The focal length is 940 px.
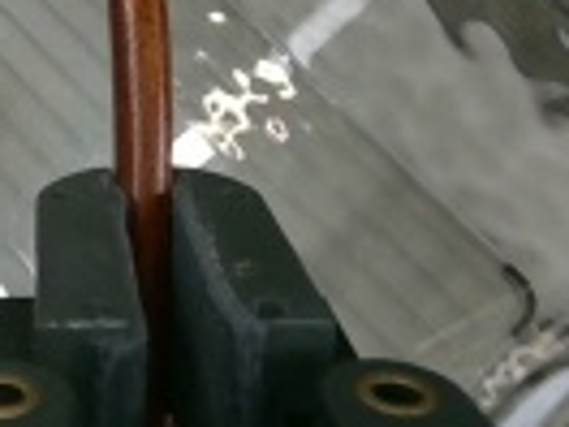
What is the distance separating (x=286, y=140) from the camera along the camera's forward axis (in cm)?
24.6

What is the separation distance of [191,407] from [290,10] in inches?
6.74

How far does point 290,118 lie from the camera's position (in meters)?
0.248

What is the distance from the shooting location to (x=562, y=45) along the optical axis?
0.192 m

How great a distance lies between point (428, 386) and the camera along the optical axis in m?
0.076

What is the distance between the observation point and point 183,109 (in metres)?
0.241

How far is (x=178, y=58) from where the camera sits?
0.246 meters

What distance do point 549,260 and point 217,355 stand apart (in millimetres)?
177

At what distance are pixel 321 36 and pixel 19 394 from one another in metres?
0.186

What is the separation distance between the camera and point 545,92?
0.204 m

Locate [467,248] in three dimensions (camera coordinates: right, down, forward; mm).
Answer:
(43, 8, 248)

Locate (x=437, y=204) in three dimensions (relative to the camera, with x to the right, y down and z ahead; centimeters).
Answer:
(3.6, -0.2, 25.0)

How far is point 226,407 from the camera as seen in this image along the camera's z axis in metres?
0.079

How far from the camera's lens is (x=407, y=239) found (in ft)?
0.802

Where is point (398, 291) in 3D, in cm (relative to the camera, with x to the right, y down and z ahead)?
(2.6, 1.9, 23.9)

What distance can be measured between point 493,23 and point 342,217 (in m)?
0.063

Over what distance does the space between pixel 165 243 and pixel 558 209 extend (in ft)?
0.495
